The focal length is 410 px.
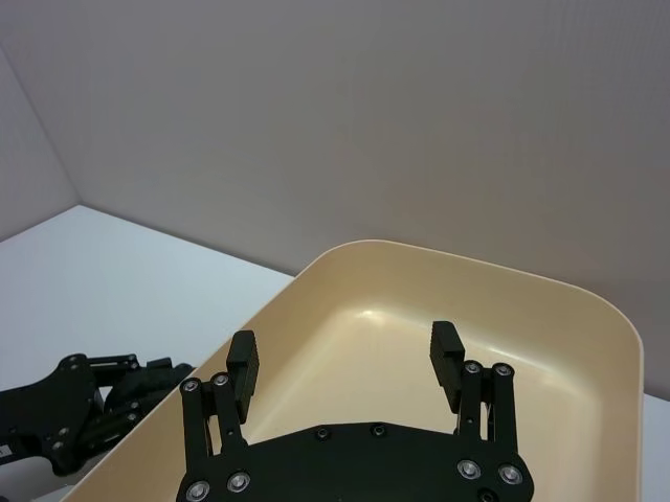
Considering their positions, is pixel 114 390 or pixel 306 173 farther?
pixel 306 173

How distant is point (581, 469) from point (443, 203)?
20.0 cm

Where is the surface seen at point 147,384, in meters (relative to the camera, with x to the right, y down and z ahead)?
(-0.141, 0.100, 0.309)

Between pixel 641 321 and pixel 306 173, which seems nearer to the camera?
pixel 641 321

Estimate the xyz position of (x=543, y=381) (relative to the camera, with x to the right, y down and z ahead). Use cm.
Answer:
(16.2, 10.0, 31.6)

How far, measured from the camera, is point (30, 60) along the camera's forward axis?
1.755 ft

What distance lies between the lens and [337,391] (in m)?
0.340

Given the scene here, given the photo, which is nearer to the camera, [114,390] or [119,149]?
[114,390]

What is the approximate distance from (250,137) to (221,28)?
95 mm

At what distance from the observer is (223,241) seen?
53.5 cm

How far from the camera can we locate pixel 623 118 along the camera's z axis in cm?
22.2

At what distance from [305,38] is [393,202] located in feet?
0.468

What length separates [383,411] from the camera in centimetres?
32.0

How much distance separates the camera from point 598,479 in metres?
0.243

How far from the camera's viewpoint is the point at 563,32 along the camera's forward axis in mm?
216

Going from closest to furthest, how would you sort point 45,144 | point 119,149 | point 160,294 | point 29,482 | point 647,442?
point 647,442
point 29,482
point 160,294
point 119,149
point 45,144

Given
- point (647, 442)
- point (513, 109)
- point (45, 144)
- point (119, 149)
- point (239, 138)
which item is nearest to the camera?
point (513, 109)

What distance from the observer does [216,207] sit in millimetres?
500

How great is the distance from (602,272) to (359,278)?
0.194 meters

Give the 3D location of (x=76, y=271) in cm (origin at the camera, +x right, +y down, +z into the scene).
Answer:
(-34.5, 2.7, 54.9)

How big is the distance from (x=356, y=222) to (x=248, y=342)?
0.763 feet

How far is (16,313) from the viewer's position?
1.628 ft

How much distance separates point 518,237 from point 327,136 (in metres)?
0.170
